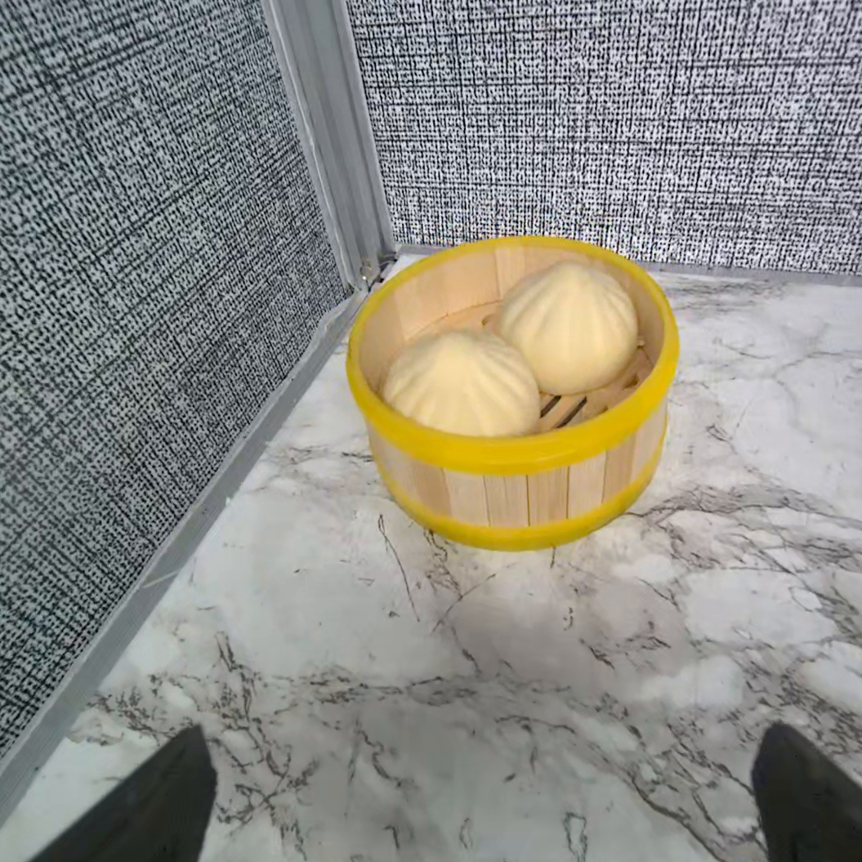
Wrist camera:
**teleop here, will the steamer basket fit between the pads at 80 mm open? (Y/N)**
N.

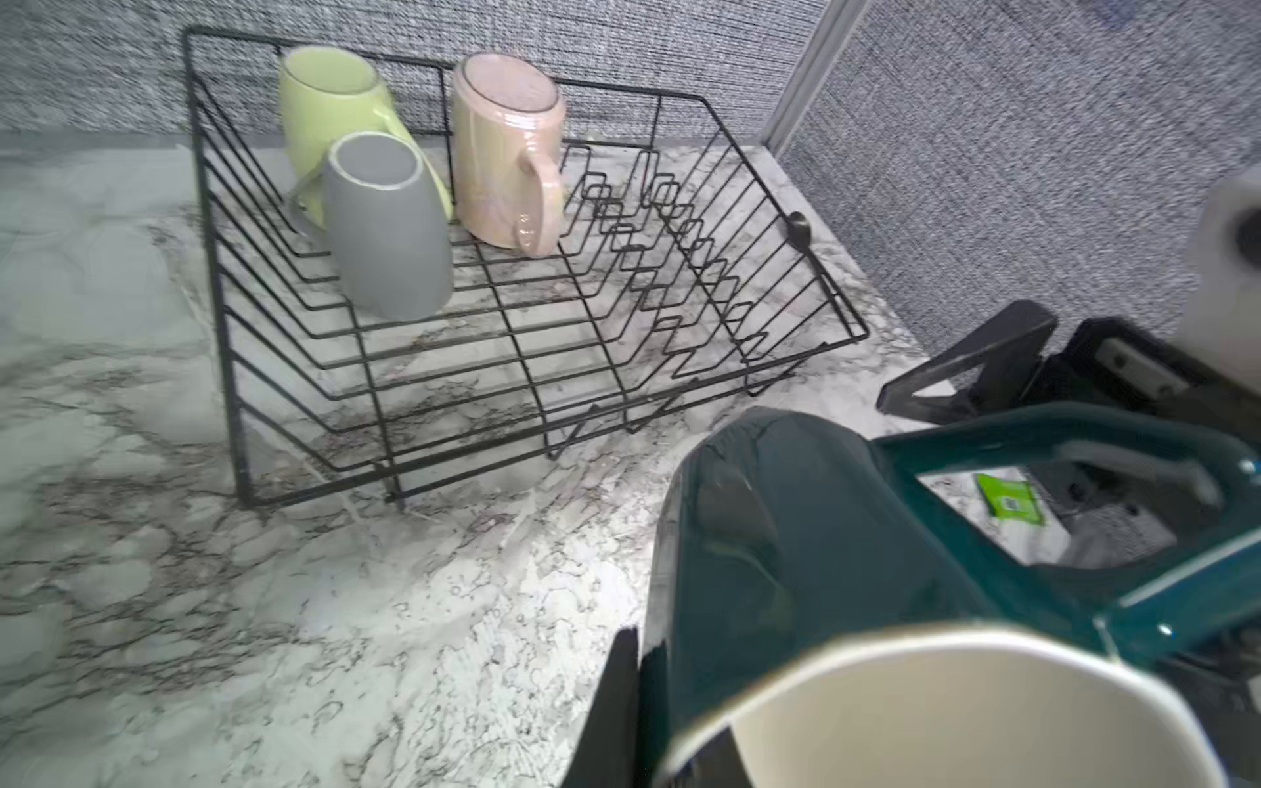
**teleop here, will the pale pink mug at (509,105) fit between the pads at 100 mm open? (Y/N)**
Y.

